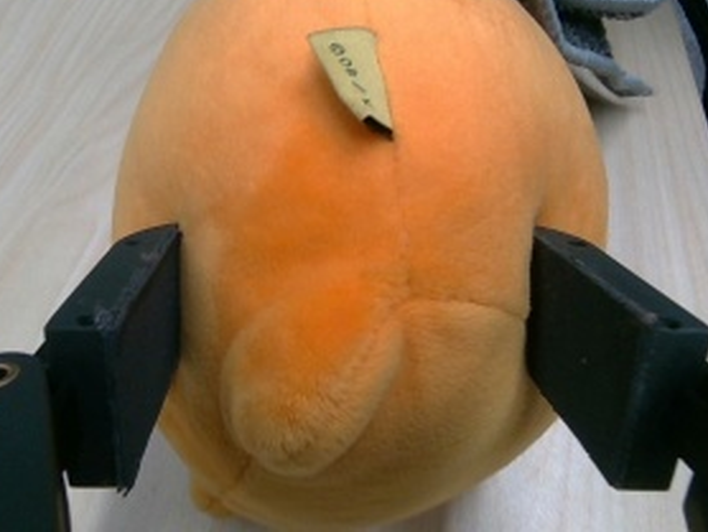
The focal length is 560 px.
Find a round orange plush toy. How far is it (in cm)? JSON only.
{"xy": [355, 400], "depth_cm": 7.6}
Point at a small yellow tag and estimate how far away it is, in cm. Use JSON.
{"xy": [345, 47], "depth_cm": 8.1}
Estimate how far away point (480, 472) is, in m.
0.091
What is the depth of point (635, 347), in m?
0.068
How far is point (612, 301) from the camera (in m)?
0.072
